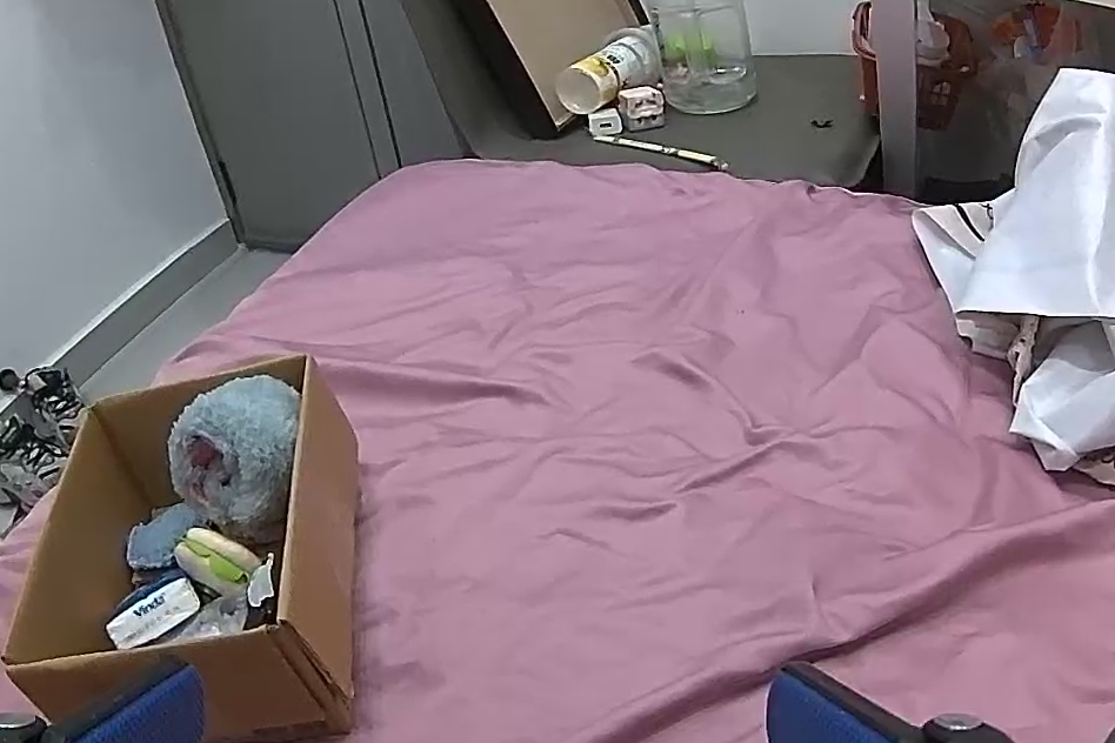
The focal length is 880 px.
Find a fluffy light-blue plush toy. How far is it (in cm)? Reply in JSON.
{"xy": [233, 442], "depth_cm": 45.9}
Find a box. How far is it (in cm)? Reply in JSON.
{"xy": [279, 681], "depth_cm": 38.2}
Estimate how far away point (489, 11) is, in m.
0.897
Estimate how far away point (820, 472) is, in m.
0.462
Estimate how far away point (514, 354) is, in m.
0.614
